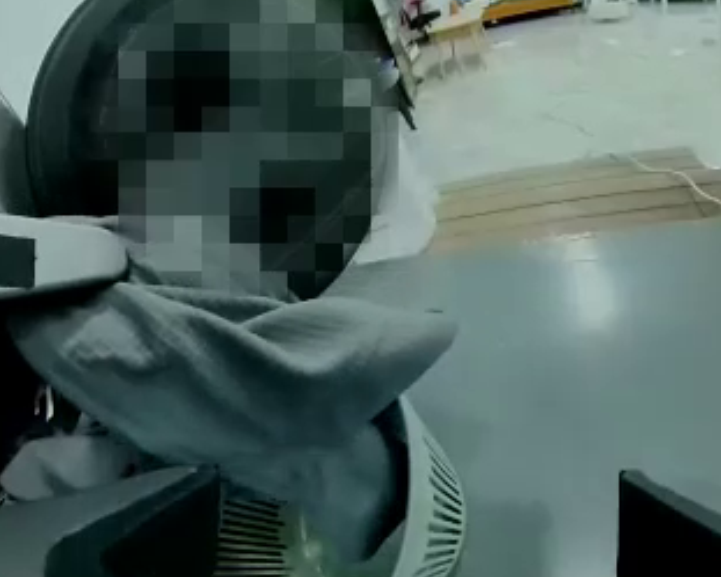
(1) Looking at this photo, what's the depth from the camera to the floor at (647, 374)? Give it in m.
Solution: Around 0.41 m
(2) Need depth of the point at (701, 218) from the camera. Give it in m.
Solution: Around 0.53 m
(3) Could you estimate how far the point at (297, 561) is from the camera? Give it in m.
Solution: Around 0.45 m
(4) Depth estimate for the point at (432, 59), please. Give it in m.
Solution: Around 3.60 m
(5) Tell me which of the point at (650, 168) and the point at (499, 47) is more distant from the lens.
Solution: The point at (499, 47)
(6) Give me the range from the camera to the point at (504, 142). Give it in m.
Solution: Around 1.67 m
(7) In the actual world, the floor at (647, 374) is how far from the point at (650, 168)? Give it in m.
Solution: Around 0.91 m
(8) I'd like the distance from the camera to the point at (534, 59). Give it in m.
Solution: Around 2.52 m
